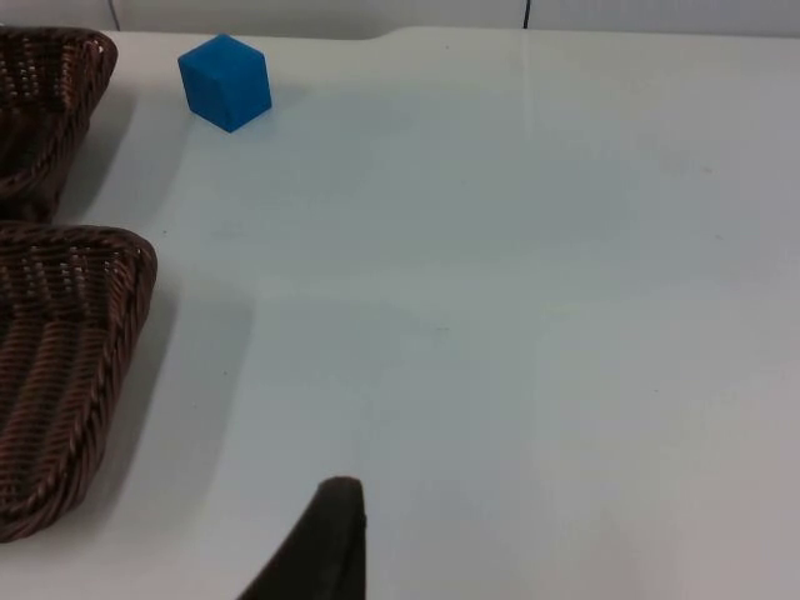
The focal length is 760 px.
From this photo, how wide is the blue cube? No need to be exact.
74mm

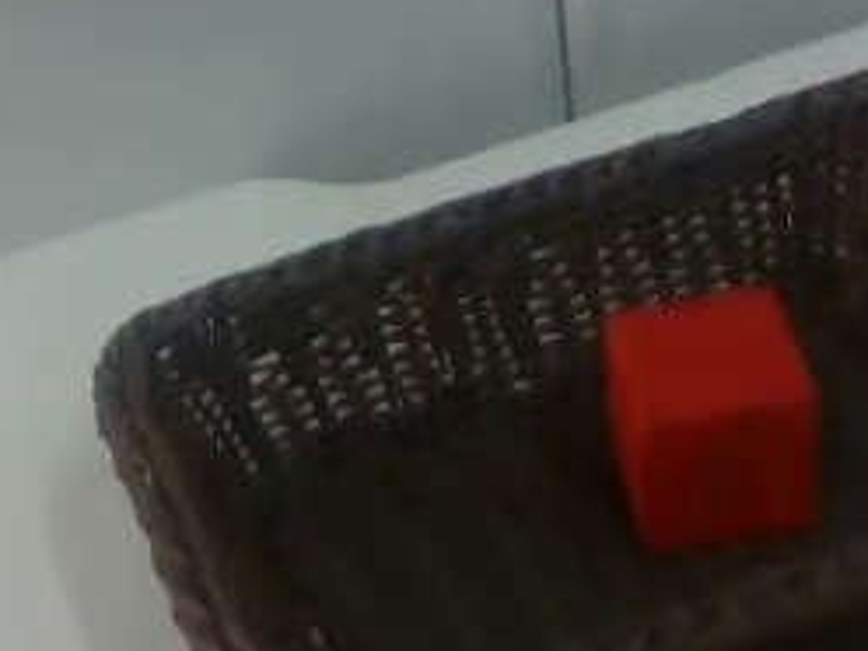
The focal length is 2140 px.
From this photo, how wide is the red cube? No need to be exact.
55mm

